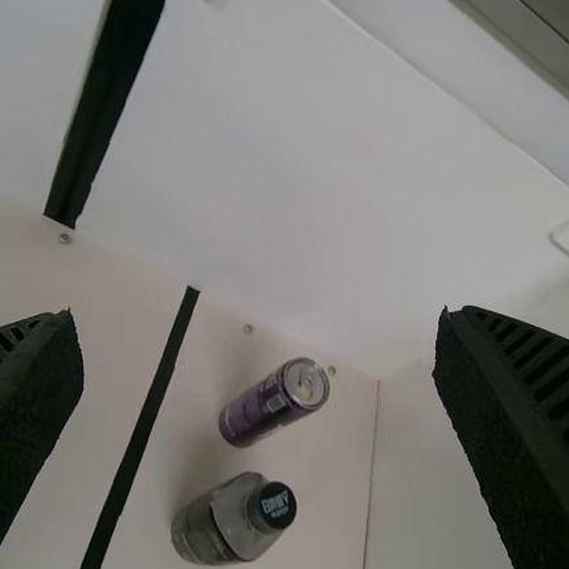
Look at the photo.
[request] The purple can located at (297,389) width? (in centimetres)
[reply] 5.0
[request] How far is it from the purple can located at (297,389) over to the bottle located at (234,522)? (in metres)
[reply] 0.136
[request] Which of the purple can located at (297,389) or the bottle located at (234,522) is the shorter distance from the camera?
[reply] bottle
